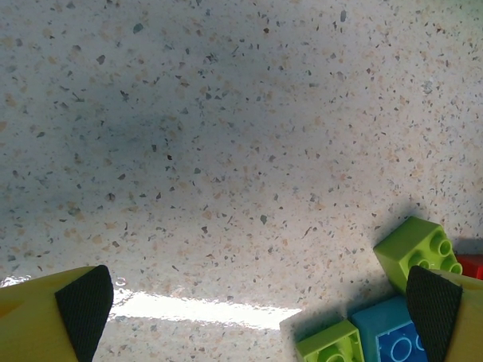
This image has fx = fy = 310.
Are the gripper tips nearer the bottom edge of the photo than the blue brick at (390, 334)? No
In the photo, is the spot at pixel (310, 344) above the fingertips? No
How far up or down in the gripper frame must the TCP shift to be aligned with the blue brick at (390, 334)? Down by 7.0 cm
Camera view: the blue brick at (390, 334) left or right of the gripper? Right
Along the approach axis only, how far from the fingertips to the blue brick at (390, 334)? 3.3 cm
